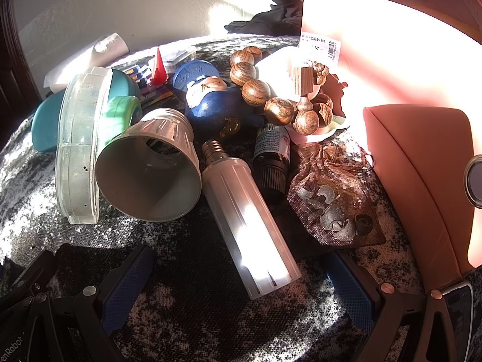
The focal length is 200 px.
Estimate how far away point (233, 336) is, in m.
0.077
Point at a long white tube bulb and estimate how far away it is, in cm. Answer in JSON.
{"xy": [249, 215], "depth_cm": 9.1}
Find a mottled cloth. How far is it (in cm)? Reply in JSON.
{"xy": [209, 329], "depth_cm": 8.0}
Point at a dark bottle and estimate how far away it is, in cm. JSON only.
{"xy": [272, 156], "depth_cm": 12.5}
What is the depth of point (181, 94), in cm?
18.8
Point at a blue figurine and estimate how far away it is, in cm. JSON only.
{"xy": [209, 96], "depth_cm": 12.8}
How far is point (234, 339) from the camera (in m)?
0.076
